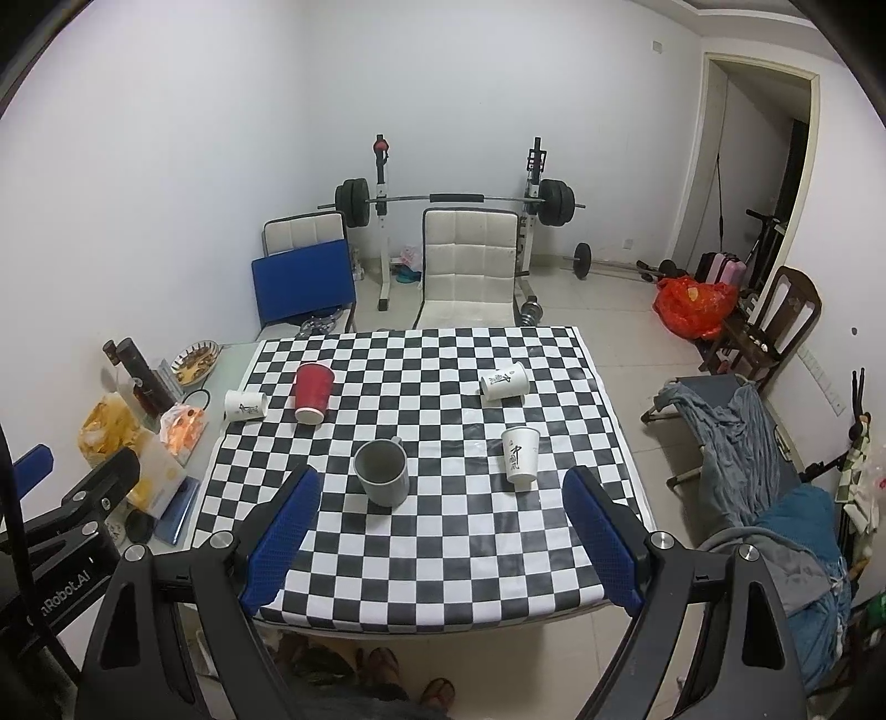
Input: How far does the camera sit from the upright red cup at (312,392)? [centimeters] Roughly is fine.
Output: 67 centimeters
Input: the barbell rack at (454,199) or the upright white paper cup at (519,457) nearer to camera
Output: the upright white paper cup
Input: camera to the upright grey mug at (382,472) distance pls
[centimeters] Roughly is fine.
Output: 57 centimeters
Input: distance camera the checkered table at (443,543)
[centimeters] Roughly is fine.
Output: 53 centimeters
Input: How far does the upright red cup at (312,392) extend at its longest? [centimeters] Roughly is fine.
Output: 13 centimeters
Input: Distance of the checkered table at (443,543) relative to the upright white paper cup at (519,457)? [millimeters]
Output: 198 millimeters
